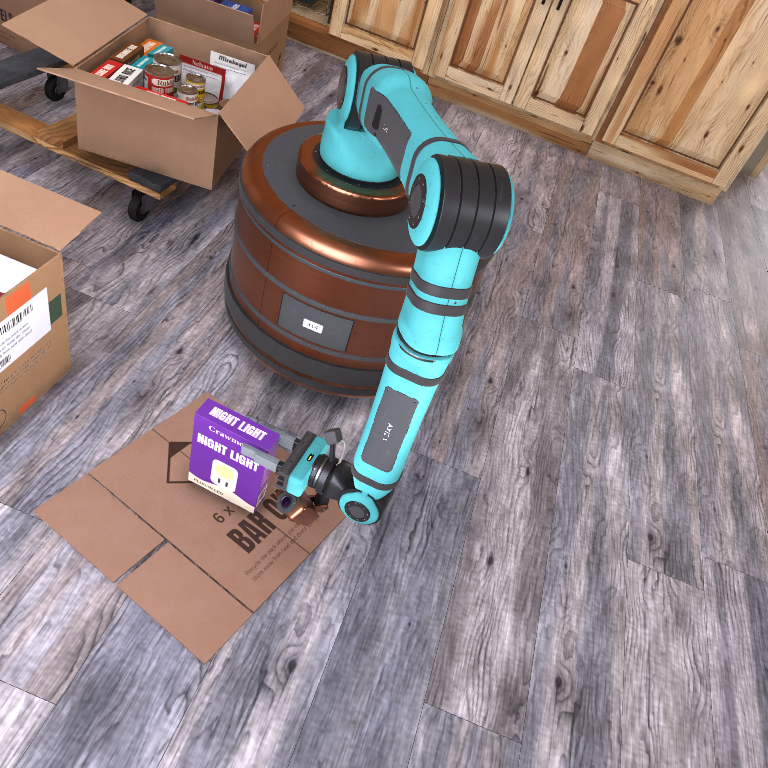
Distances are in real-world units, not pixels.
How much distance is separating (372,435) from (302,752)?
1.696 feet

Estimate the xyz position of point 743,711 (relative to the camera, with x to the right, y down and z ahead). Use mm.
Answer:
(704, 641, 1342)

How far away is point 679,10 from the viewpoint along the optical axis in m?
2.564

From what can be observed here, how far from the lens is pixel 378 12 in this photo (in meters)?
2.872

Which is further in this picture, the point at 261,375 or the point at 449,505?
the point at 261,375

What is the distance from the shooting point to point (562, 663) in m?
1.314

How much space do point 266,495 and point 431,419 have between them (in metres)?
0.475

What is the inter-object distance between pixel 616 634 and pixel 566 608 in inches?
4.34

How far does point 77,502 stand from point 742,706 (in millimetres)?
1345

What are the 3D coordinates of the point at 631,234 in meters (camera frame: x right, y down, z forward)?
(0.958, -0.579, 2.655)

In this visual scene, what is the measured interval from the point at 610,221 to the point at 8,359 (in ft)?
7.239

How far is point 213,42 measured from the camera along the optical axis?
204.7 cm

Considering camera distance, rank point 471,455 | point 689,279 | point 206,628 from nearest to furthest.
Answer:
point 206,628, point 471,455, point 689,279

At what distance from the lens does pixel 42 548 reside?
1.210 metres

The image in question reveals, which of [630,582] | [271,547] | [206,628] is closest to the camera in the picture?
[206,628]

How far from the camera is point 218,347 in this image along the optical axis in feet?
5.454

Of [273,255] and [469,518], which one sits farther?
[469,518]

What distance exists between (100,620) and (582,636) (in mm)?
904

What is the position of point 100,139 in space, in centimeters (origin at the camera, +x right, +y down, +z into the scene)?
(-75.1, -64.8, 181.6)

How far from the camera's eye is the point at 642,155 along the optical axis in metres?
2.926

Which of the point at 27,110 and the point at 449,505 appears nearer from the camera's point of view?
the point at 449,505

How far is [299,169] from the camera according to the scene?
4.657 ft

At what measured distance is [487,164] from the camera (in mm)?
856
